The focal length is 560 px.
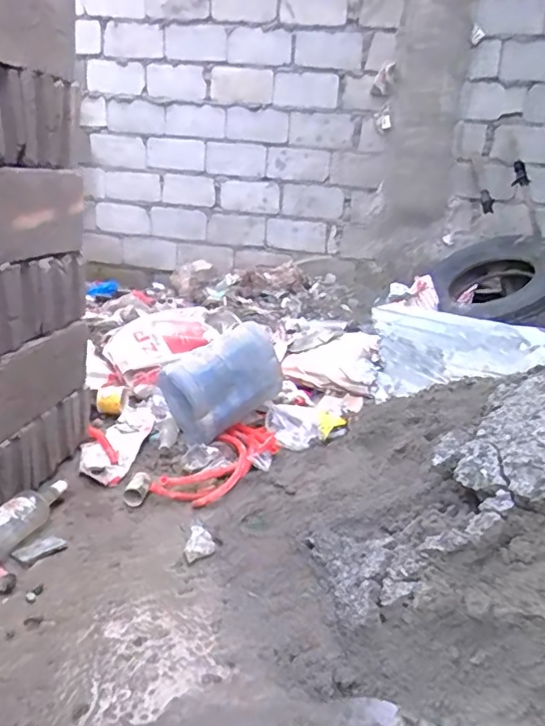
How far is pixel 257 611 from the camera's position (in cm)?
110.6

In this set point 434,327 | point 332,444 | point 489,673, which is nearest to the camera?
point 489,673

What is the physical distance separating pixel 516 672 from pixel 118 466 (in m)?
1.048

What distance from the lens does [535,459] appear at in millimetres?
1057

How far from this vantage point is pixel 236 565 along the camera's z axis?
4.005 feet

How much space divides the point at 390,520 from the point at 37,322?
0.915 meters

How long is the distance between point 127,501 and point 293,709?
2.287 feet

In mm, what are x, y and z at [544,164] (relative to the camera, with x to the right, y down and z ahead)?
(1226, -898, 2538)

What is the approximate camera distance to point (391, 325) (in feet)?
7.108

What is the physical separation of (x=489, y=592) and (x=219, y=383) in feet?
2.857

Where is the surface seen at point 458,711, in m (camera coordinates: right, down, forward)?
(0.287, 0.539, 0.869)

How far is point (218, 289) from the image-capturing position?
2889 millimetres

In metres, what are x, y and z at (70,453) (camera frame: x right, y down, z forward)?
(-0.550, 0.246, 1.530)

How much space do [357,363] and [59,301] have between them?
3.126 ft

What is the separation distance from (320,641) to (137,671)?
0.323 m

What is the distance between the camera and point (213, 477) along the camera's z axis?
1542 mm

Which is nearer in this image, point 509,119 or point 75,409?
point 75,409

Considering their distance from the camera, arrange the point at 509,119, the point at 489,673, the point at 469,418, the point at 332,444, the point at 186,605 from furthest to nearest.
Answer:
the point at 509,119 > the point at 332,444 > the point at 469,418 > the point at 186,605 > the point at 489,673

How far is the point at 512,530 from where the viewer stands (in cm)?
100.4

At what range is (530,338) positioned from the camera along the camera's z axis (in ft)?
7.072

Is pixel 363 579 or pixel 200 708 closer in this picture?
pixel 200 708

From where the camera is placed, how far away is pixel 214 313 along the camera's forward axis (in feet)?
7.484

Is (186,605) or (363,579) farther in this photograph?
(186,605)
